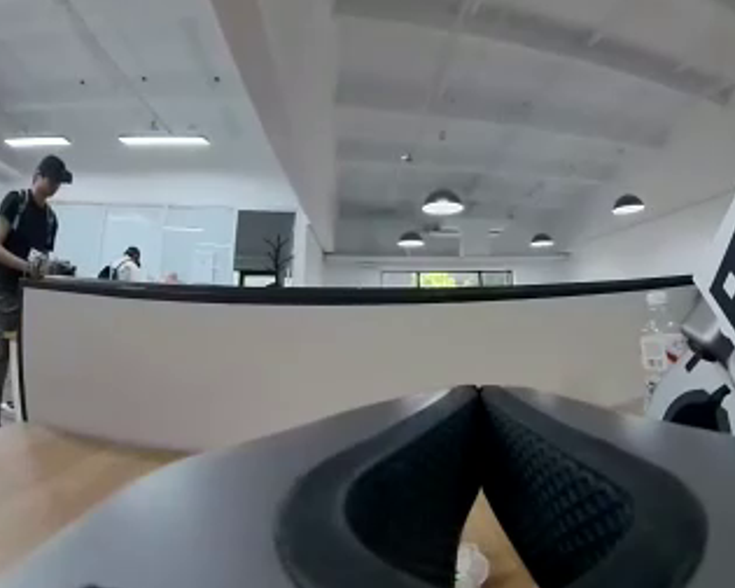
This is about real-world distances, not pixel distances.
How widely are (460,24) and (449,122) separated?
1.748 m

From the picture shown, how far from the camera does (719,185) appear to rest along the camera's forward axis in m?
3.141

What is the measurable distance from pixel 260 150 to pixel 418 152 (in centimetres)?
238.1

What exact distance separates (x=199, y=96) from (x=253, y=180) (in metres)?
1.460

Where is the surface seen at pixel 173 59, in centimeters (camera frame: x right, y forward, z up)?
(-219.6, 317.8, 228.2)

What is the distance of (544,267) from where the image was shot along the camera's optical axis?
5995 millimetres

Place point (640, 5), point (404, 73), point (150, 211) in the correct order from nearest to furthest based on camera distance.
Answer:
point (640, 5)
point (404, 73)
point (150, 211)

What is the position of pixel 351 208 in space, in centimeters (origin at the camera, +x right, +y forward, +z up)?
(-33.3, 641.7, 153.0)

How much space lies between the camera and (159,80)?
11.521 feet

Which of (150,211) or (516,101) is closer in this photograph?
(516,101)

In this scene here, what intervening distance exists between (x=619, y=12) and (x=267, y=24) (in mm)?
3305

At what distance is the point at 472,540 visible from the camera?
1.033ft

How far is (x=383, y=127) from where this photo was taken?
458.6 centimetres

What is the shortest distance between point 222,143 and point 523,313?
5128mm

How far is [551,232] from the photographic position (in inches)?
232.61

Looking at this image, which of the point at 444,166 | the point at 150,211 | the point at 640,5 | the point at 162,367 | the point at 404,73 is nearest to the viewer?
the point at 162,367

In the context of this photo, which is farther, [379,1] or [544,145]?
[544,145]

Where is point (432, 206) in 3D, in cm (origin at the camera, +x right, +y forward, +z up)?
(76.3, 413.2, 105.2)

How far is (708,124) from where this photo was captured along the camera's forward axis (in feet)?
10.309

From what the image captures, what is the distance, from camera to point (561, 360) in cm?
59.8

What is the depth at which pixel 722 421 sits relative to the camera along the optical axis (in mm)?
118

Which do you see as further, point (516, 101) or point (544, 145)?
point (544, 145)

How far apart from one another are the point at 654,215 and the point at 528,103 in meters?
2.915
